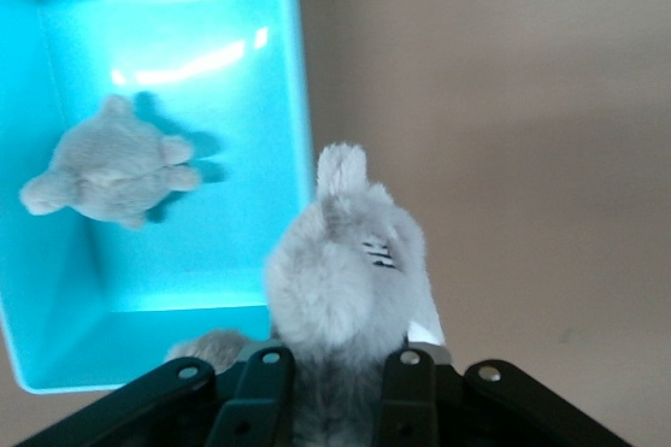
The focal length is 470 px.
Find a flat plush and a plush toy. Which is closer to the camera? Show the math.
Flat plush: at (110, 168), depth ≈ 35.6 cm
Plush toy: at (343, 274), depth ≈ 12.1 cm
Depths: 12.1 < 35.6
Answer: plush toy
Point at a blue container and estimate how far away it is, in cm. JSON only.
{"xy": [184, 254], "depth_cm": 44.8}
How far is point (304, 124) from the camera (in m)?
0.351
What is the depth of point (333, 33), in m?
0.399
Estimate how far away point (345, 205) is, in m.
0.142
